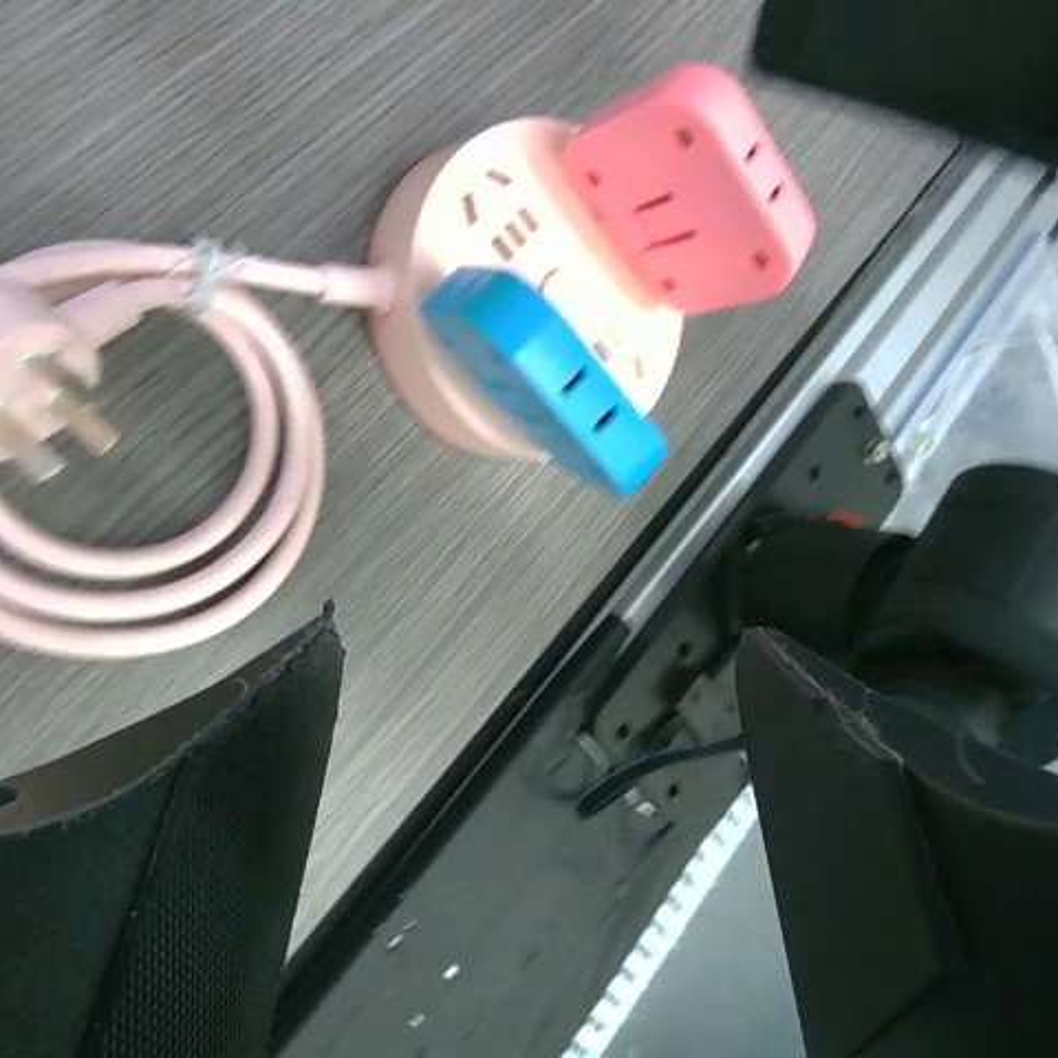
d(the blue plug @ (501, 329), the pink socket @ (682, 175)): 77mm
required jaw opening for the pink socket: 55mm
